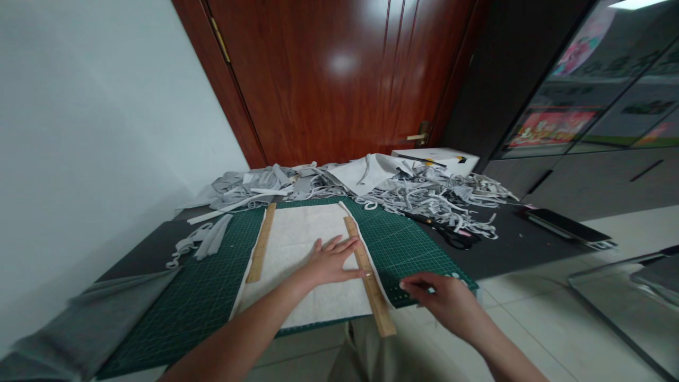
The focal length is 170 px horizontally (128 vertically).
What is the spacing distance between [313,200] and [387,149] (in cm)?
62.0

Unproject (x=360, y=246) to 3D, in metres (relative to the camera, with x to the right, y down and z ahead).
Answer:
(0.035, 0.176, 0.405)

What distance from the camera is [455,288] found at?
0.726ft

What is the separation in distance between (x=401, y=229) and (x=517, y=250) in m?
0.271

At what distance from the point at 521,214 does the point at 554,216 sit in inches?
2.89

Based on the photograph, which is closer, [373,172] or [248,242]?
[248,242]

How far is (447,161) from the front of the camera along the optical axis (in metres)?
0.744

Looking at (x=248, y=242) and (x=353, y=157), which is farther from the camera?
(x=353, y=157)

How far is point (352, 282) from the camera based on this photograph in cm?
32.7

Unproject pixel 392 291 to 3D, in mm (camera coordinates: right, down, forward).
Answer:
(86, 250, 317)

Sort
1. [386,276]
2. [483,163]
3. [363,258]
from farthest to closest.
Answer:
[483,163], [363,258], [386,276]

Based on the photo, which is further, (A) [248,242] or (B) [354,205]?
(B) [354,205]

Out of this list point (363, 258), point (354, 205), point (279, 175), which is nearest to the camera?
point (363, 258)

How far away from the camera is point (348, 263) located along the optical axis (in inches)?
14.68

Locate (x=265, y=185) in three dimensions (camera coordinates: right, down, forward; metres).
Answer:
(-0.299, -0.034, 0.618)

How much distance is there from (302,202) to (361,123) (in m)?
0.594

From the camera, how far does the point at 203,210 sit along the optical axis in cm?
59.7

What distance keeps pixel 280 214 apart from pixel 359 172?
0.325m

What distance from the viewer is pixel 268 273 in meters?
0.345

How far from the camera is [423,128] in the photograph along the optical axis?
2.939ft

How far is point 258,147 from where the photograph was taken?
0.786 metres

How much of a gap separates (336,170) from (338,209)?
193 mm

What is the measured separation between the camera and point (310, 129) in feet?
2.602
